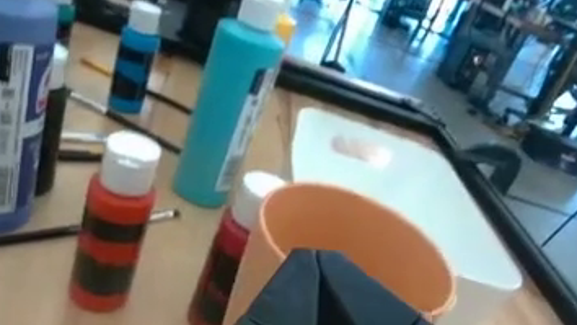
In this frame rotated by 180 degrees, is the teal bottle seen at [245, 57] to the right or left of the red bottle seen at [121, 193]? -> left
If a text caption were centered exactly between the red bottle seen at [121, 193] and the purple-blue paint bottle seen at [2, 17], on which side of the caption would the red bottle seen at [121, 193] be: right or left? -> right
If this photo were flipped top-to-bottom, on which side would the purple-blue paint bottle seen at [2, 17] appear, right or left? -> left
